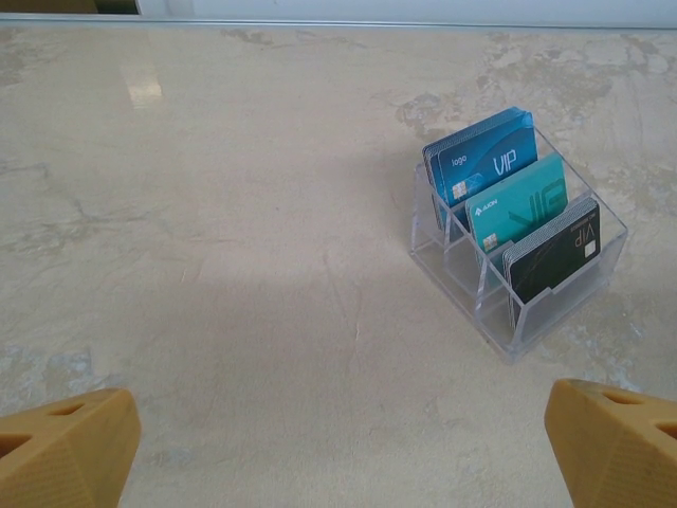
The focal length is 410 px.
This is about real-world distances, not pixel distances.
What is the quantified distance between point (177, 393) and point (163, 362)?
0.79 inches

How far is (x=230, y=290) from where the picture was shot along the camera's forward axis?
0.856ft

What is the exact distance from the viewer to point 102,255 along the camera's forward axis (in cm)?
26.7

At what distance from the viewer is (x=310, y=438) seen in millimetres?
217

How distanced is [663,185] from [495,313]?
232mm

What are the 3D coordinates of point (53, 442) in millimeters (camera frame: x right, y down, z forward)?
(-47, 32, 69)

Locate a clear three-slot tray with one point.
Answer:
[497, 319]

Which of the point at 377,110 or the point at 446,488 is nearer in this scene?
the point at 446,488

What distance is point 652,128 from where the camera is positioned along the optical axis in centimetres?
39.4

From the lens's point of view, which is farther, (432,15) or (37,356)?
(432,15)

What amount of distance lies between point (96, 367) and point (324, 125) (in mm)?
248

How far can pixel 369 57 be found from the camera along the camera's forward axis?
1.378ft

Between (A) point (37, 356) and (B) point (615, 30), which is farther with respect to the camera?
(B) point (615, 30)

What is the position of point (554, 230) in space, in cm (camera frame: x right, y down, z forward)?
(13.1, -1.3, 24.4)

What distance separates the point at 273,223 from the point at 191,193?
0.066 meters

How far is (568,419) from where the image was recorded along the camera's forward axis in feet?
0.281

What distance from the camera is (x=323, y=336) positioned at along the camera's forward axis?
249 millimetres

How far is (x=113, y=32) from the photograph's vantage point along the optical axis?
40.9 cm
